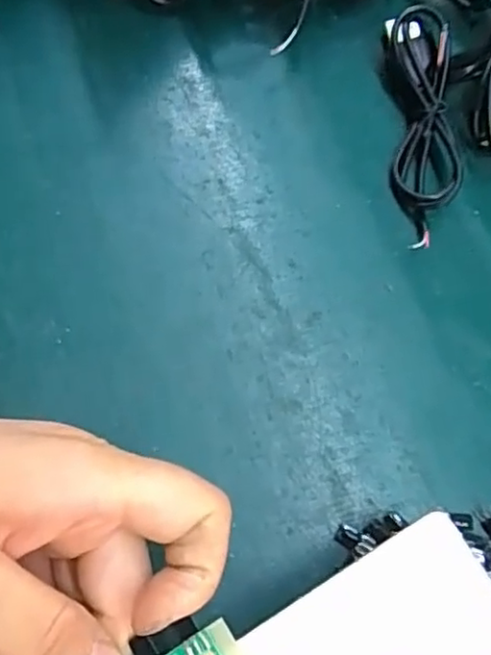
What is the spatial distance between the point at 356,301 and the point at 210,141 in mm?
84

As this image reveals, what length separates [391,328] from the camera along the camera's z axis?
24.0 cm

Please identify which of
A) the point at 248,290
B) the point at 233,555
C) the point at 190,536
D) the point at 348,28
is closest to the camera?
the point at 190,536

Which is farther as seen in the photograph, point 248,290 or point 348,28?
point 348,28

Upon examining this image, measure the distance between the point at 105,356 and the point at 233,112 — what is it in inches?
4.35

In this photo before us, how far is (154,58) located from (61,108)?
1.70 inches

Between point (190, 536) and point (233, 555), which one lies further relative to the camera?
point (233, 555)

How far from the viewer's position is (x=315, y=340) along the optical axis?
23.6cm

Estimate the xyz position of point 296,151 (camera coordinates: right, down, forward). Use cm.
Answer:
(2.0, -6.8, 25.8)

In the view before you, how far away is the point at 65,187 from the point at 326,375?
11.9 cm

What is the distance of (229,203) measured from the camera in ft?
0.821

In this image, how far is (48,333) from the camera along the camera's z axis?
0.745 feet

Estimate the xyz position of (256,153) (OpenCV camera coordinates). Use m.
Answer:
(0.004, -0.067, 0.257)

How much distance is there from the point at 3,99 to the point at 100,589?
7.42 inches

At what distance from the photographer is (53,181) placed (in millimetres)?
247

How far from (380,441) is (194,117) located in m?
0.142

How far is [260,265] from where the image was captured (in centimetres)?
24.5

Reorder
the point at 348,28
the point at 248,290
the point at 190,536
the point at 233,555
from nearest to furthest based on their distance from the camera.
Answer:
the point at 190,536
the point at 233,555
the point at 248,290
the point at 348,28

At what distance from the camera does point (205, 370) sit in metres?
0.230

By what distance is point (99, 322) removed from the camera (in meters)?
0.230

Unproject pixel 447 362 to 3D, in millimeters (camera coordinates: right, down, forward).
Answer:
(72, 12, 239)

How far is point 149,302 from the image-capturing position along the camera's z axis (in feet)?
0.768

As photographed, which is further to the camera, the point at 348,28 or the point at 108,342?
the point at 348,28
